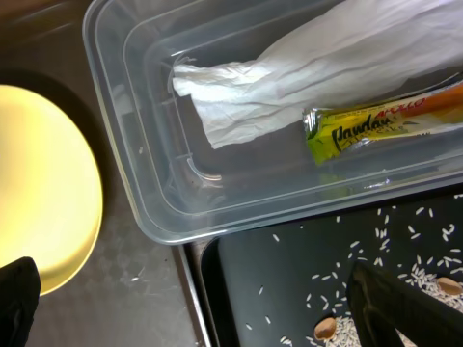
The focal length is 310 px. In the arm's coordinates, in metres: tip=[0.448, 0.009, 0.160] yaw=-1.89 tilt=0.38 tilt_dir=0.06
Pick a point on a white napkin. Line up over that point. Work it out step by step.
White napkin: pixel (377, 42)
Where the gripper would land: (208, 231)
Offset right in the picture ≈ 0.107 m
Offset up in the picture ≈ 0.115 m
Picture right, in the arm's axes = (cos(yaw), sin(yaw)) = (cos(-1.89), sin(-1.89)) = (-0.314, -0.949)
Picture up, in the arm's axes = (-sin(yaw), cos(yaw)) = (0.949, -0.314)
Move = offset right * picture right + offset up * picture up = 0.107 * (-0.314, -0.949) + 0.115 * (0.949, -0.314) = (0.076, -0.138) m
New position = tip + move = (0.448, 0.009) + (0.076, -0.138) = (0.524, -0.129) m
Length of the move = sqrt(0.076^2 + (-0.138)^2) = 0.158 m
Lined up to begin with (within 0.02 m)? 0.158 >= 0.02, so no
